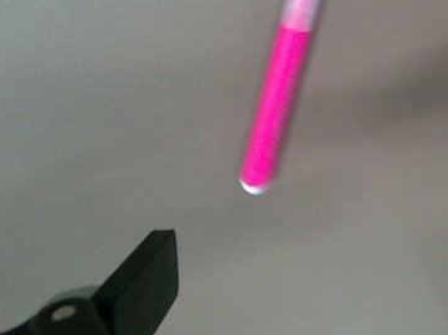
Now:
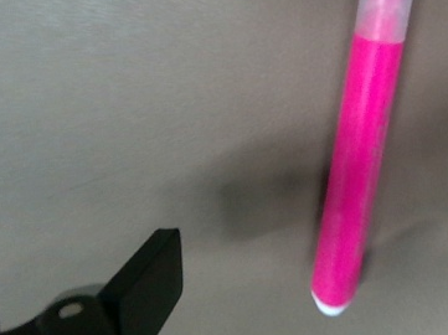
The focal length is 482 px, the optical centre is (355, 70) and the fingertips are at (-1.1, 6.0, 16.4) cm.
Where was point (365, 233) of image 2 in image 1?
[277, 142]
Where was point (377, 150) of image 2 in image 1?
[289, 94]
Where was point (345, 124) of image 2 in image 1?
[270, 76]
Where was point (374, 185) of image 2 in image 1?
[284, 115]
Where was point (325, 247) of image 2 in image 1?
[252, 141]
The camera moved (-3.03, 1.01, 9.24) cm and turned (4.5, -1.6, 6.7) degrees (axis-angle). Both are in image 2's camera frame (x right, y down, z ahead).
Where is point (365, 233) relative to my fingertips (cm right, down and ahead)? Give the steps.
Same point in image 1: (277, 142)
Lens distortion: small
Corrected for the turn = (277, 142) rotated by (-4.5, 1.6, -6.7) degrees = (301, 189)
Shift in x = 301 − 365 = -64 px
Pixels from centre = 301 − 355 = -54 px
Depth = (focal length × move right − pixels from centre × move ahead) / shift = (482 × (-3.03) − (-54) × 9.24) / (-64) = (-1460.46 − (-498.96)) / (-64) = -961.5 / (-64) = 15.0 cm
Right of the camera = (x − centre x) × depth / focal length = (365 − 355) × 15.0 / 482 = 0.3 cm
Down from the camera = (y − centre y) × depth / focal length = (233 − 70) × 15.0 / 482 = 5.1 cm
Offset = (right, down, depth) − fingertips = (0.3, 5.1, 15.0) − (-1.1, 6.0, 16.4) = (1.4, -0.9, -1.4) cm
Between the fingers? yes
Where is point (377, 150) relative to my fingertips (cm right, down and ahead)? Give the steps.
Same point in image 1: (289, 94)
Lens distortion: small
Corrected for the turn = (289, 94) rotated by (-4.5, 1.6, -6.7) degrees = (308, 139)
Shift in x = 308 − 377 = -69 px
Pixels from centre = 308 − 355 = -47 px
Depth = (focal length × move right − pixels from centre × move ahead) / shift = (482 × (-3.03) − (-47) × 9.24) / (-69) = (-1460.46 − (-434.28)) / (-69) = -1026.18 / (-69) = 14.9 cm
Right of the camera = (x − centre x) × depth / focal length = (377 − 355) × 14.9 / 482 = 0.7 cm
Down from the camera = (y − centre y) × depth / focal length = (150 − 70) × 14.9 / 482 = 2.5 cm
Offset = (right, down, depth) − fingertips = (0.7, 2.5, 14.9) − (-1.1, 6.0, 16.4) = (1.8, -3.5, -1.5) cm
Between the fingers? no
